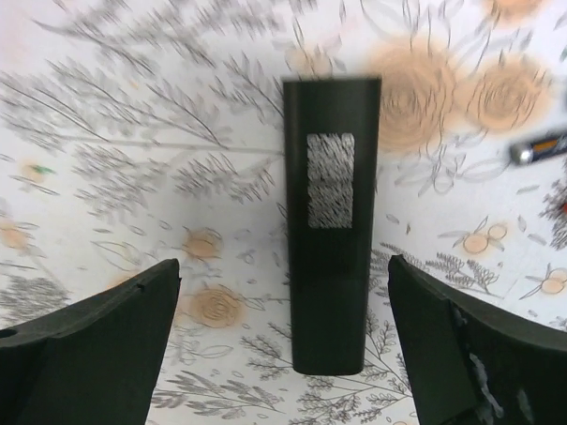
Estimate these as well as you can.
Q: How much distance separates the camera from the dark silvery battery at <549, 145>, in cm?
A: I'd estimate 15.0 cm.
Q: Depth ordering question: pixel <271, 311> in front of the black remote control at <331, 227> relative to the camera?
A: No.
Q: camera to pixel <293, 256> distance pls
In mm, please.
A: Roughly 172 mm from the viewpoint.
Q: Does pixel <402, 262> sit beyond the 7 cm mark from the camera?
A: Yes.
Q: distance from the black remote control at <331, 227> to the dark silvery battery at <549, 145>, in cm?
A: Approximately 9.6 cm.
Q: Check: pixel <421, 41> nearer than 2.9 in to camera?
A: No.
